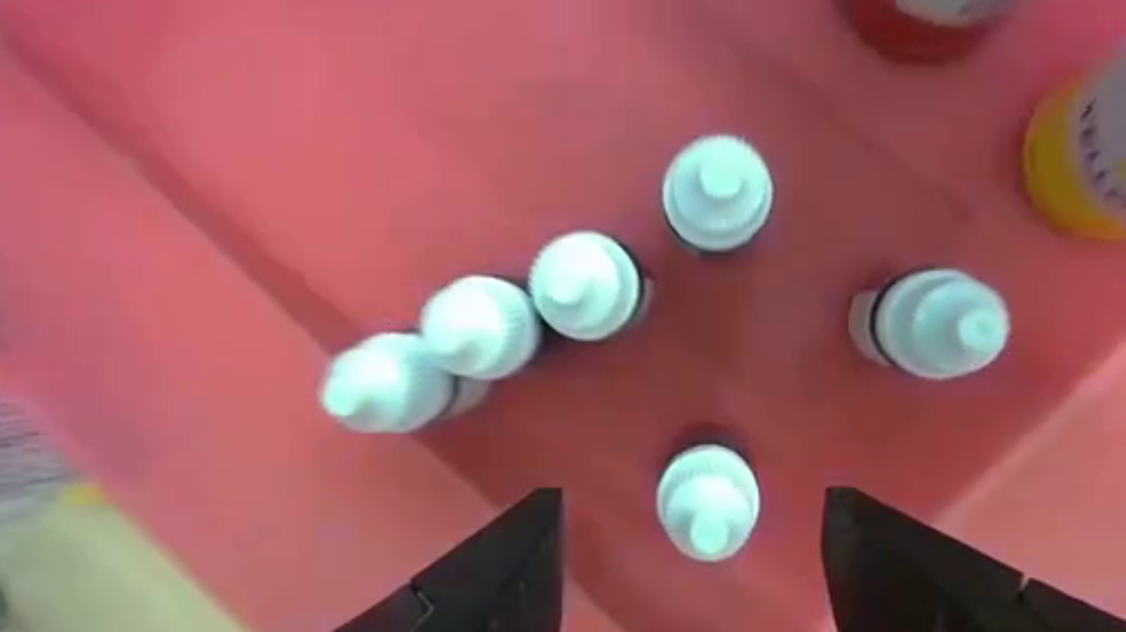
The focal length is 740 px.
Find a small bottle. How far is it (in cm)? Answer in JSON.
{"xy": [926, 323], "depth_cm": 11.1}
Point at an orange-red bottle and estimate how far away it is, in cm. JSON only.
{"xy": [921, 41], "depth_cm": 13.4}
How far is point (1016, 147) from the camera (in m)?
0.15
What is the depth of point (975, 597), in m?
0.07
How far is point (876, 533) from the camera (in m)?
0.09
